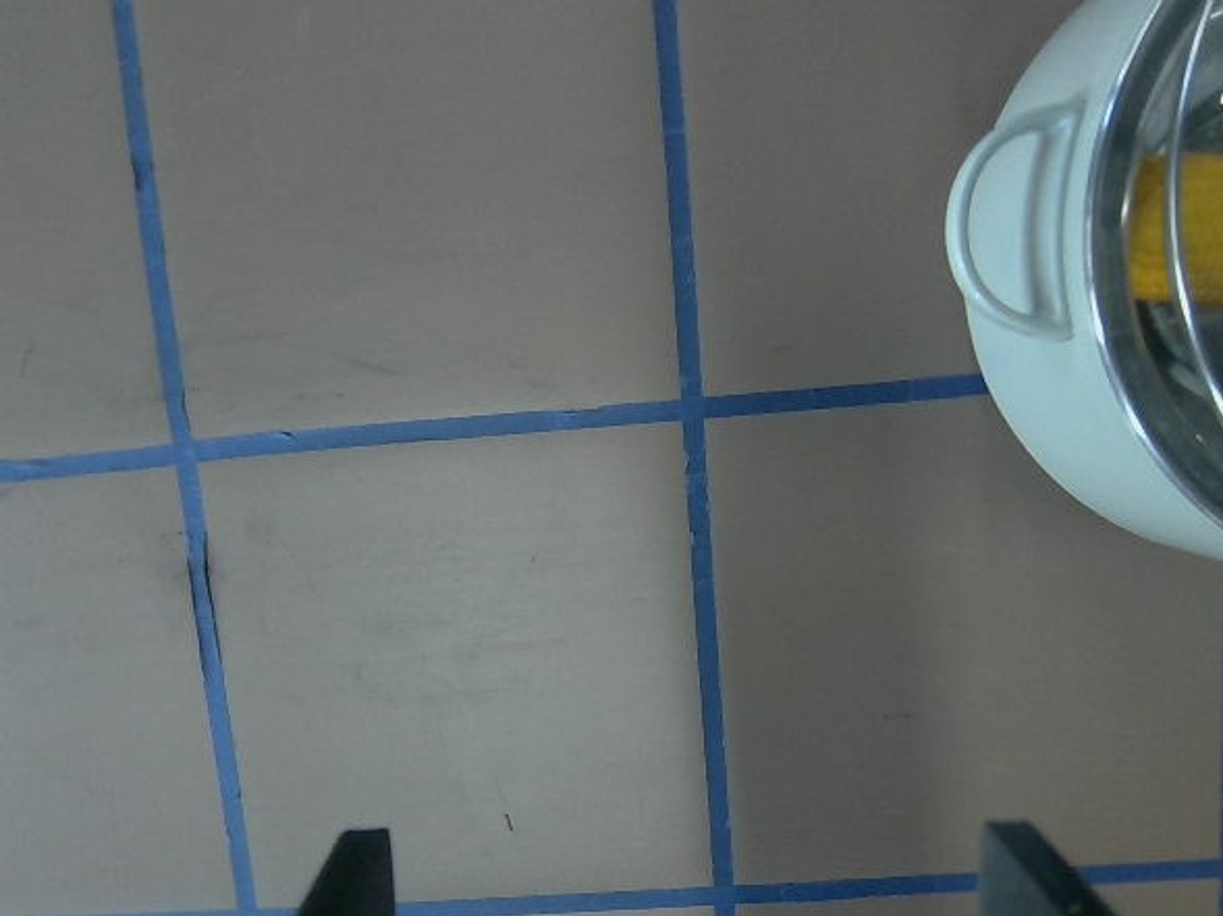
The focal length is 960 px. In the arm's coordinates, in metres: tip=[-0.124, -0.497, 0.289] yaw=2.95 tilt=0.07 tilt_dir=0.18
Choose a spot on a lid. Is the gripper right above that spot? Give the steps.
Lid: at (1176, 175)
Going straight down, the gripper lands at: (670, 544)
Gap right in the image ≈ 0.163 m
Gap up in the image ≈ 0.142 m
Image right, in the arm's axes = (cos(yaw), sin(yaw)) = (cos(2.95), sin(2.95)) = (-0.982, 0.190)
Image up, in the arm's axes = (-sin(yaw), cos(yaw)) = (-0.190, -0.982)
Move = gap right · image right + gap up · image up = 0.163 · (-0.982, 0.190) + 0.142 · (-0.190, -0.982) = (-0.187, -0.108) m
Target = tip + move = (-0.124, -0.497) + (-0.187, -0.108) = (-0.311, -0.605) m
Distance to move = √((-0.187)² + (-0.108)²) = 0.216 m
Lined up (within 0.02 m)? 0.216 ≥ 0.02, so no
